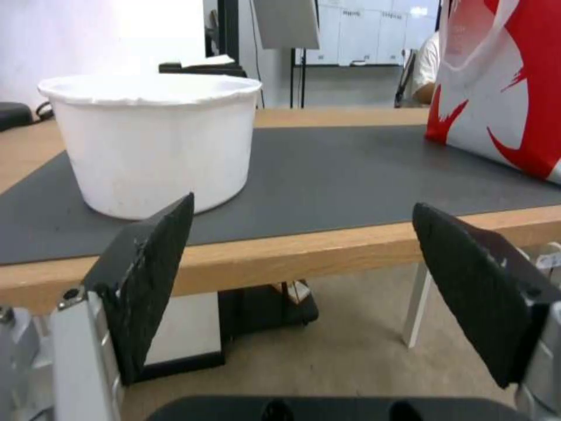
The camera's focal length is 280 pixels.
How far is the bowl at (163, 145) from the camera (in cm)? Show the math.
True size ≈ 18.6 cm
Edges: (66, 148), (251, 143)
Apparent size = √((251 - 66)² + (148 - 143)²) = 185 px
Distance from the camera = focal length · true size / apparent size = 280 · 18.6 / 185 = 28.2 cm
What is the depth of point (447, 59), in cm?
48.8
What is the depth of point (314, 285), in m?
1.541
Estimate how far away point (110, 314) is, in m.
0.076
